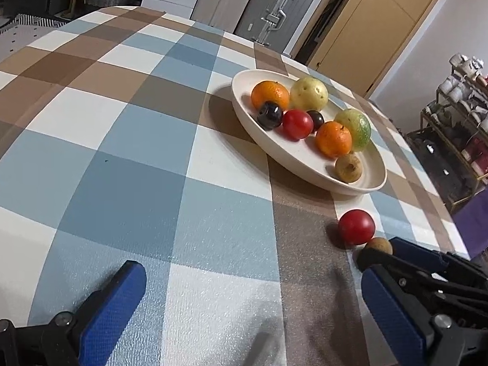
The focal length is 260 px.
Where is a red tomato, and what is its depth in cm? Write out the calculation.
Pixel: (297, 122)
Edges: (292, 109), (302, 138)
Span in the image = sqrt((302 - 292)**2 + (138 - 109)**2) = 31 px
Real span ~ 3.1 cm
Depth = focal length * real span / span in the image = 260 * 3.1 / 31 = 26.0 cm
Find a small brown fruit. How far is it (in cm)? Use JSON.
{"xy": [348, 166], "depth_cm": 24.0}
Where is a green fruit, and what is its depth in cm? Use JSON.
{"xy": [350, 118], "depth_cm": 28.1}
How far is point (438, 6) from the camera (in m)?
1.526
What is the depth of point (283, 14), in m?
1.351
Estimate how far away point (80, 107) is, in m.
0.167
